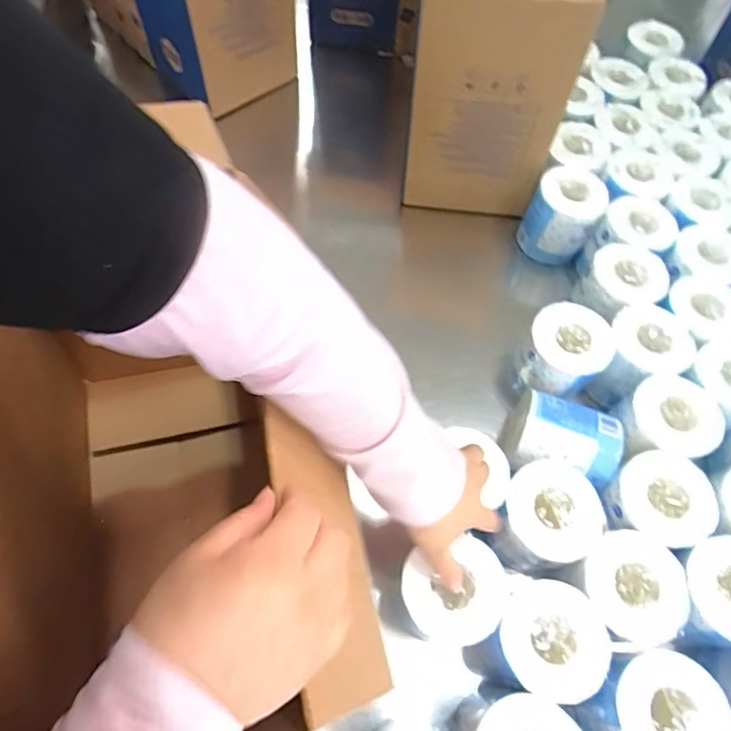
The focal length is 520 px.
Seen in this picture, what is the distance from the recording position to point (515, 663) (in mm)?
461

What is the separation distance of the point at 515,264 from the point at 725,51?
61.8 centimetres

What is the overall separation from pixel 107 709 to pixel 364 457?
0.202m

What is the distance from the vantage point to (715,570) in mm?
504

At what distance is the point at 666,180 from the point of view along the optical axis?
77.5 cm

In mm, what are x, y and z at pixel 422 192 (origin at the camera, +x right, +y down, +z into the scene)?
(93, -283, 847)

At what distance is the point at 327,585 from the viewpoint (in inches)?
9.92

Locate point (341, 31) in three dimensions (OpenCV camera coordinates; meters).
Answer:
(-0.047, -0.660, 1.019)

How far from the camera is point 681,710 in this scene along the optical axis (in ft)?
1.470

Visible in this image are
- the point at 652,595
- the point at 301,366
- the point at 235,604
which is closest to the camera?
the point at 235,604

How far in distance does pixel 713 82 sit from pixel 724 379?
62.1cm

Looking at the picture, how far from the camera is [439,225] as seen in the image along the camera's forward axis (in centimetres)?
91.0

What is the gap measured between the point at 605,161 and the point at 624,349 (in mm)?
341

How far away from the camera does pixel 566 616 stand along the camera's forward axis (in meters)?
0.483

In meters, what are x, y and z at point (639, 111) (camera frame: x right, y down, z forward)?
(0.453, -0.419, 0.853)

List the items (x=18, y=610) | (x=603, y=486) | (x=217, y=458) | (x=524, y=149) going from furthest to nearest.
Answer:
(x=524, y=149) → (x=217, y=458) → (x=603, y=486) → (x=18, y=610)

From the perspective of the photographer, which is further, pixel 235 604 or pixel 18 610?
pixel 18 610

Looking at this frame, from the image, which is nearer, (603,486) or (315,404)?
(315,404)

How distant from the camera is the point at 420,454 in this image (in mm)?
387

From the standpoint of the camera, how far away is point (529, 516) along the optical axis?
0.530 m

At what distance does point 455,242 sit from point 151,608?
32.50 inches

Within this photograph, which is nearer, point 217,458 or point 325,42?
point 217,458

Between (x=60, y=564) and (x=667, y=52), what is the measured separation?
122.1 centimetres
